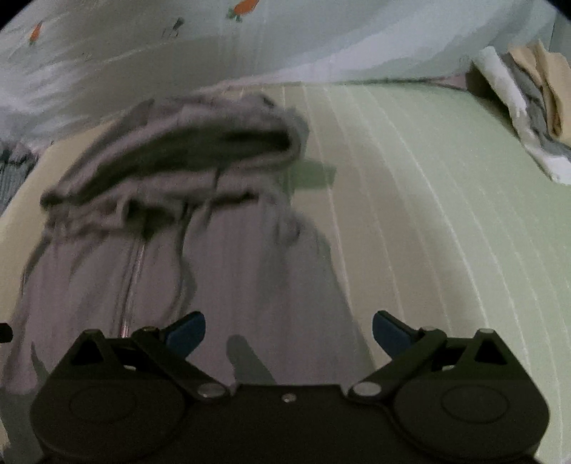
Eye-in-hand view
Does the spot at pixel (342, 348) or the spot at pixel (470, 282) sit farther from the camera?

The spot at pixel (470, 282) is further away.

Measure the spot at pixel (425, 270) to the spot at pixel (470, 282), straight line. In inches, please.

Best guess: 1.8 in.

What distance separates the spot at pixel (370, 354) from the camera, in inches?

Its depth is about 6.7 in.

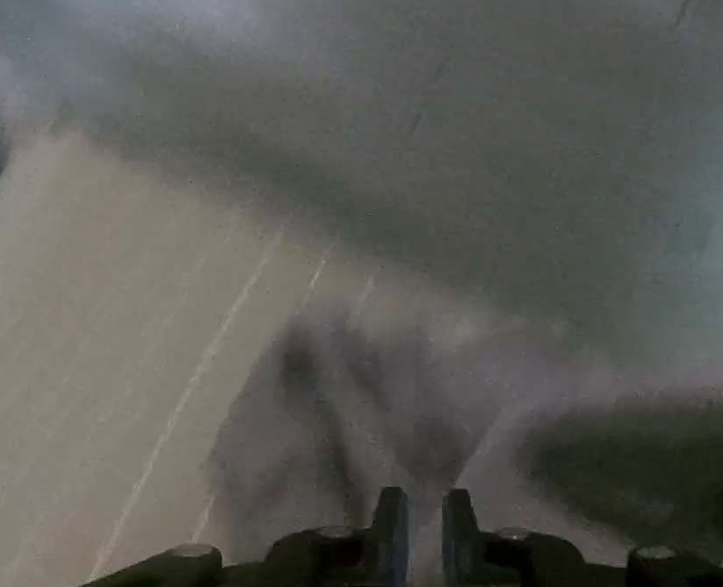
Measure the spot at pixel (532, 250) to the spot at pixel (95, 231), straight line. In inches, please.

Best guess: 11.8 in.

What distance separates the spot at pixel (281, 397) from the camera, in inches?

Its depth is about 14.9 in.

